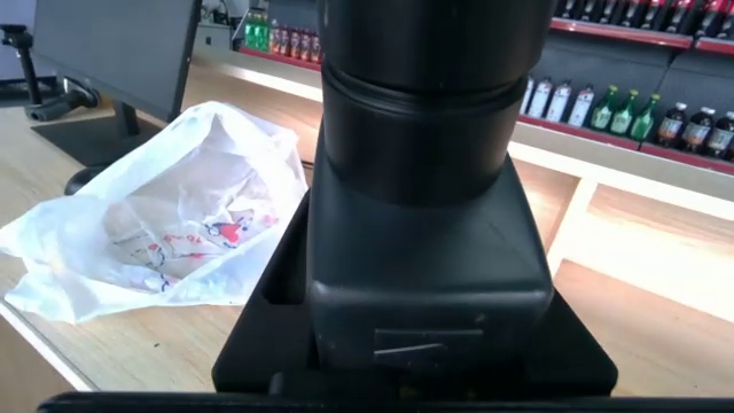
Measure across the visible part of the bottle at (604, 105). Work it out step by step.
Actual span ≈ 17.5 cm
Edge pixels: (598, 128), (610, 85)
Span in pixels = √((610 - 598)² + (128 - 85)²) = 45 px
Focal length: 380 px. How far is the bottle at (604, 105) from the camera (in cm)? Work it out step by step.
Distance = focal length × actual span / span in pixels = 380 × 17.5 / 45 = 147.8 cm
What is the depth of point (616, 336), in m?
0.435
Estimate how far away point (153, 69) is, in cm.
55.9
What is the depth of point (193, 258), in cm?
44.3
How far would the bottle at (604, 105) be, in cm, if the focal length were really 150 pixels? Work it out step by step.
Distance = focal length × actual span / span in pixels = 150 × 17.5 / 45 = 58.3 cm
